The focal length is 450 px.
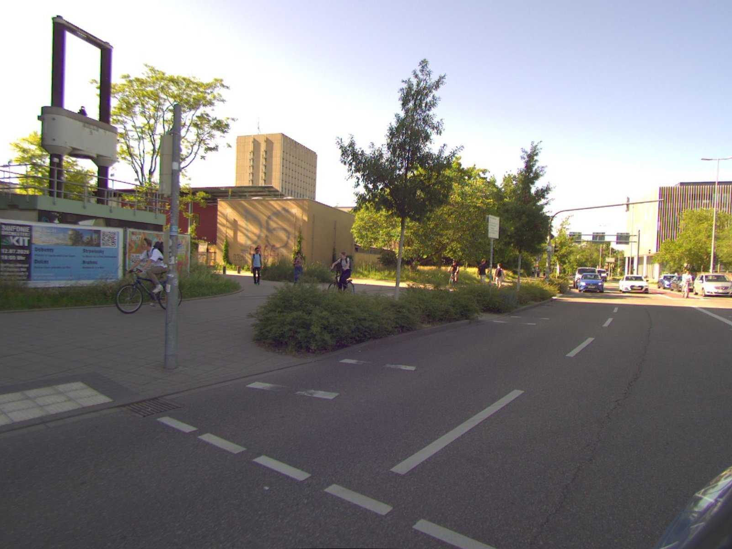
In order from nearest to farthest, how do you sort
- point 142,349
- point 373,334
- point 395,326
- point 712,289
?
point 142,349
point 373,334
point 395,326
point 712,289

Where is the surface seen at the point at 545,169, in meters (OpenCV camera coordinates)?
(8.20, -4.61, 21.17)

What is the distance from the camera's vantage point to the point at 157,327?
28.2 ft

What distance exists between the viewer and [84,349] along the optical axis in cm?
663

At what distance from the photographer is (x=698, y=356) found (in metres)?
8.49

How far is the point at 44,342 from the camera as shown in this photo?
6.81 metres

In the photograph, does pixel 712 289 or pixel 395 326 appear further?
pixel 712 289

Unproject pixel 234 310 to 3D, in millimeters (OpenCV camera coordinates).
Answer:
(-3369, 883, 11490)

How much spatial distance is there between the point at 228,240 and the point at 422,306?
28890 millimetres

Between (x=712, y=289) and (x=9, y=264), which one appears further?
(x=712, y=289)

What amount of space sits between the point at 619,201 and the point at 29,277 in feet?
96.4

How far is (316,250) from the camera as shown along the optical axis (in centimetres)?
3684

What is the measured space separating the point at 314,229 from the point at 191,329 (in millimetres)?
27658

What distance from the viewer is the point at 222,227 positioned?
3741cm

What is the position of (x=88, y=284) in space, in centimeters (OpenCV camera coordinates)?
(-713, 25, 1138)

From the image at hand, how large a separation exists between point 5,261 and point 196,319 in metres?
6.07

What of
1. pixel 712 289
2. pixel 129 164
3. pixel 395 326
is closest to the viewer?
pixel 395 326

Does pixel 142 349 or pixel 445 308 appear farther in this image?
pixel 445 308

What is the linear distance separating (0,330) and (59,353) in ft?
6.81

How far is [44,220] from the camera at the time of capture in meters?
12.9

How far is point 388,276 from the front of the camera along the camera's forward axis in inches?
1305

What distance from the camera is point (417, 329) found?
1018 centimetres

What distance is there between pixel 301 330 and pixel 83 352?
3259 mm
